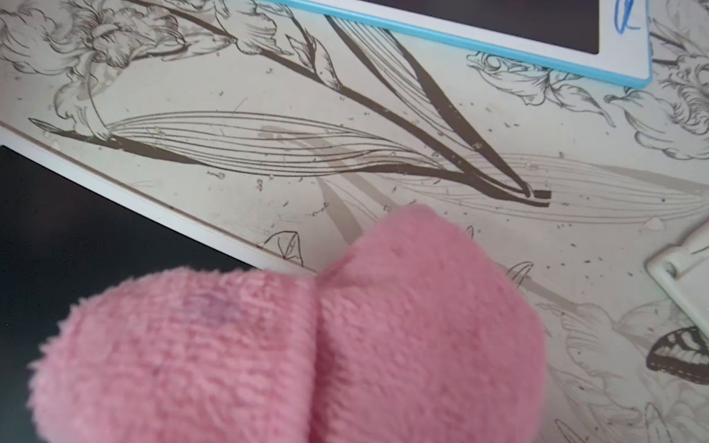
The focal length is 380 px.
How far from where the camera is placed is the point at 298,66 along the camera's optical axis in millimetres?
225

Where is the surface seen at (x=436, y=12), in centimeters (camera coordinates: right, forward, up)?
(4.6, 25.6, 11.7)

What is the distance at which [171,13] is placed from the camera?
22.4 cm

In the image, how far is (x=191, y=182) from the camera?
18.6 centimetres

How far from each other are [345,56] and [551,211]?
0.135 metres

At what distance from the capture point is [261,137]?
0.203 meters

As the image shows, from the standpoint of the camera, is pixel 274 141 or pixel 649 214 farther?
pixel 649 214

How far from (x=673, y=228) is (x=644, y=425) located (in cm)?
9.4

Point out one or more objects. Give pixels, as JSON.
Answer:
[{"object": "pink cloth", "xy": [303, 403]}]

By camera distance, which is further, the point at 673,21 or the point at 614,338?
the point at 673,21

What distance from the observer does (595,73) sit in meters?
0.255

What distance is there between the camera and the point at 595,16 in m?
0.273

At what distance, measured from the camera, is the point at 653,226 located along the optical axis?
226mm

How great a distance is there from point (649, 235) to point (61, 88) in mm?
317

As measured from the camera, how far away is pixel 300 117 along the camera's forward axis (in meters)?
0.213

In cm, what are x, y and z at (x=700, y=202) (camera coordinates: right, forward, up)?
(17.2, 23.6, 0.8)

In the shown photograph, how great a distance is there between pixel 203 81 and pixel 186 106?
1.8 centimetres

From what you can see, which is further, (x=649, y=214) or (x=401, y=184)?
(x=649, y=214)
